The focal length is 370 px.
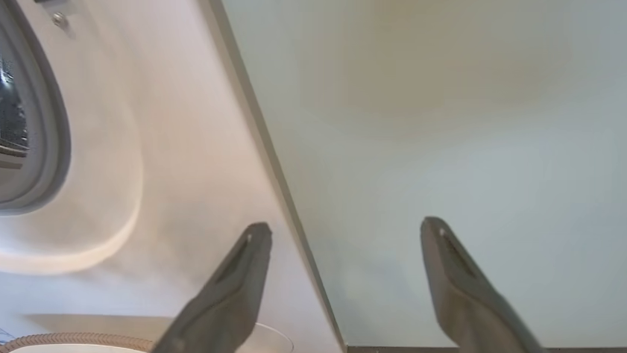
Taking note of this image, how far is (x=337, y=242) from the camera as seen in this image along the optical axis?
297 mm

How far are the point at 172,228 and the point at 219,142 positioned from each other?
11.4cm

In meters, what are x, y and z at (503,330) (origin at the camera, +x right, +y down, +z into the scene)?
(0.037, 0.030, 0.067)

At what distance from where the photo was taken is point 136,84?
23.1 centimetres

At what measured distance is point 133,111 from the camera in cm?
24.6

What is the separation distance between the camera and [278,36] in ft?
0.64

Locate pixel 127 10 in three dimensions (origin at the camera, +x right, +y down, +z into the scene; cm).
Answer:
(-9.8, -8.8, 20.1)

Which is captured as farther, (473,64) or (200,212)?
(200,212)

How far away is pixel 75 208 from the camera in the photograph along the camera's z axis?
0.36 metres

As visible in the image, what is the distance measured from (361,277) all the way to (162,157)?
191 mm

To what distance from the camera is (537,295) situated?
0.30m

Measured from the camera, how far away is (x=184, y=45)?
0.21 metres

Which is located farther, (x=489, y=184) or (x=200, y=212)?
(x=200, y=212)

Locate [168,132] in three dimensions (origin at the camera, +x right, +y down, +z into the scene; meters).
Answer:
(-0.095, -0.029, 0.252)

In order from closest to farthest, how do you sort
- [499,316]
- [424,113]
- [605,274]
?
[499,316], [424,113], [605,274]

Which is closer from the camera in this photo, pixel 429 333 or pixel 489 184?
pixel 489 184

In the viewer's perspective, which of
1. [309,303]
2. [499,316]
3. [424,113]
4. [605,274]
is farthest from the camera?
[309,303]

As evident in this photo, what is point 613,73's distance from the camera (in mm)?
171

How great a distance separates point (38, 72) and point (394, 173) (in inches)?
10.04

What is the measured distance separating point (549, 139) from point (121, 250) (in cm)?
36.7

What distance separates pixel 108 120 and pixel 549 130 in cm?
29.7

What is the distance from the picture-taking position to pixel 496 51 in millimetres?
177

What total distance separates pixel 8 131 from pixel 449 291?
0.47 meters
